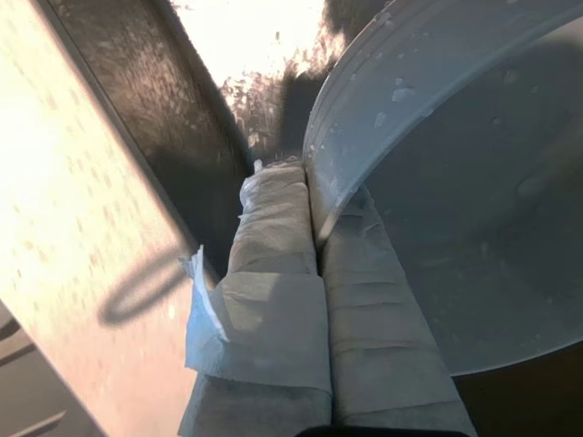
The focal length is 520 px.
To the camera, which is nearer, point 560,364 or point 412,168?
point 412,168

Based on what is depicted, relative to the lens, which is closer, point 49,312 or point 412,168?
point 412,168

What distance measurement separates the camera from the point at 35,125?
8.64 inches

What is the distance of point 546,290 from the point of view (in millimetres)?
178

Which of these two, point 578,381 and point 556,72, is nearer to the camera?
point 556,72

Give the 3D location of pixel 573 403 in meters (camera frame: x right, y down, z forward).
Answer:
(0.198, 0.131, 0.382)

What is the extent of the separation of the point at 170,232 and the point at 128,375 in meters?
0.086

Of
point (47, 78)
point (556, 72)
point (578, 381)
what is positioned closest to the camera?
point (556, 72)

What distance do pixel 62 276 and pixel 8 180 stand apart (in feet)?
0.171

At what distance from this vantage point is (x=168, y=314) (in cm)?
25.7

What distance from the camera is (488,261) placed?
0.616 ft

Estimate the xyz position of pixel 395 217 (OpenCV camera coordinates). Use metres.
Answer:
(0.035, 0.000, 0.179)

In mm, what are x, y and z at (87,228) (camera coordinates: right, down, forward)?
(-96, 5, 238)

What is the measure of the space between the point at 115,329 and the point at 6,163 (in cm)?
9.6

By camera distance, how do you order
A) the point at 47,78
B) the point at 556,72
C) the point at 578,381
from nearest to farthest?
the point at 556,72 < the point at 47,78 < the point at 578,381

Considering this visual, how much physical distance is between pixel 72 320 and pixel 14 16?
0.474ft

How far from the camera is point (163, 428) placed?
0.927 ft

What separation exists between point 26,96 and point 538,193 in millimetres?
204

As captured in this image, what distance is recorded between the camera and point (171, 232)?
24.1 cm

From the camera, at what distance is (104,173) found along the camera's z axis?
0.229 m

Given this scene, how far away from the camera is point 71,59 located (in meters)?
0.211

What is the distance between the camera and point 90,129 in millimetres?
221
